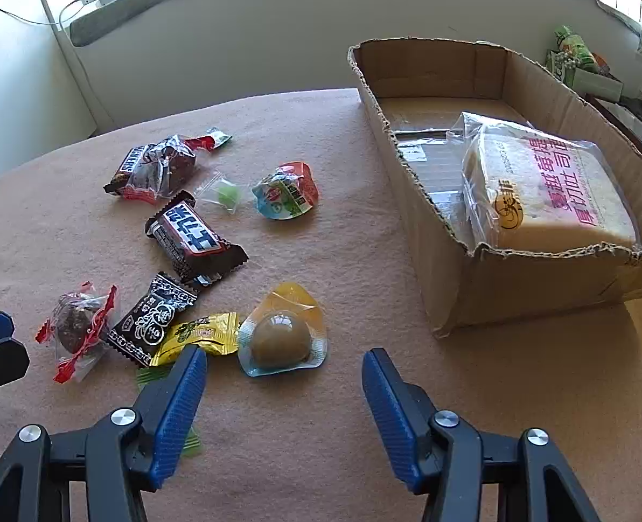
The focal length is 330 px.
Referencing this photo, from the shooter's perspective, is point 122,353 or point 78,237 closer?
point 122,353

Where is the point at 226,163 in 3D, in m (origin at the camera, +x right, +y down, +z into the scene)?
(-0.075, -0.080, 0.253)

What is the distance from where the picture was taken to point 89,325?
138mm

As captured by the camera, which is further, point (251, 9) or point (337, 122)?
point (251, 9)

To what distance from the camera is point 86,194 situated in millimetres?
260

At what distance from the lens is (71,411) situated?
12.7cm

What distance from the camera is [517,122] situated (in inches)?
9.92

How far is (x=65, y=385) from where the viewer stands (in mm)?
137

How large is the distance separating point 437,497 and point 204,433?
0.107 m

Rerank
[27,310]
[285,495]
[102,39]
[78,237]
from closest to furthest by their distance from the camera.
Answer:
[285,495]
[27,310]
[78,237]
[102,39]

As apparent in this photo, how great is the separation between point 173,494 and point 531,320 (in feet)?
0.615

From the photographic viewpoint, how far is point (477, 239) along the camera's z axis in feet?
0.498

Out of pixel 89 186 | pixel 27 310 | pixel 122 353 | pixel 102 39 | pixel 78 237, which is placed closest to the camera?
pixel 122 353

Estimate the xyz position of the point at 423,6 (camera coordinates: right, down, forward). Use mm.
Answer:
(234, -530, 521)

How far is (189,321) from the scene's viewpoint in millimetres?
161

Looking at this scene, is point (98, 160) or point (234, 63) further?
point (234, 63)

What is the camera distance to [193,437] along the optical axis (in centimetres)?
12.2

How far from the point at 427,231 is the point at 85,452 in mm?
128

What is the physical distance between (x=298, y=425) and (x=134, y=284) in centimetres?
13.3

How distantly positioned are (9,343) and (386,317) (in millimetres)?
175

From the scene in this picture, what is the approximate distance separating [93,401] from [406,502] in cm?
15.7

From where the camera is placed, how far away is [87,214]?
0.239 meters

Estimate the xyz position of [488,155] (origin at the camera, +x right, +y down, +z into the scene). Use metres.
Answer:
(0.090, -0.055, 0.154)
